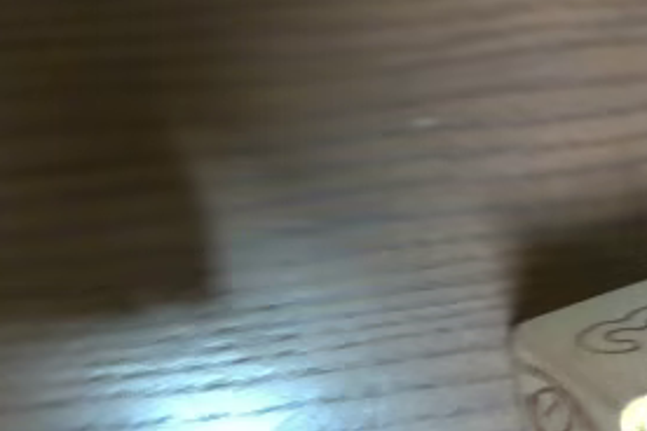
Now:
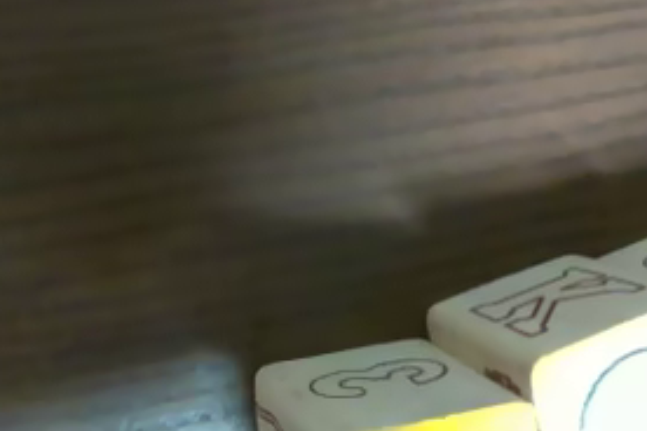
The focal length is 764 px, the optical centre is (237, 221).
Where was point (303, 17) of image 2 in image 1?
out of view
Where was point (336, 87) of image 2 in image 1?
out of view
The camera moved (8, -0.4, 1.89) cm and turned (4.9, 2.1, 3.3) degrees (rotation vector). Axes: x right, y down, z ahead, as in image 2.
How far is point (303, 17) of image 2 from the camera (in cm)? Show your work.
Same point in image 1: out of view, so can't triangulate
Depth ~ 11.5 cm
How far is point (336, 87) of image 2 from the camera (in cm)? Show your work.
Same point in image 1: out of view, so can't triangulate
Depth ~ 11.7 cm
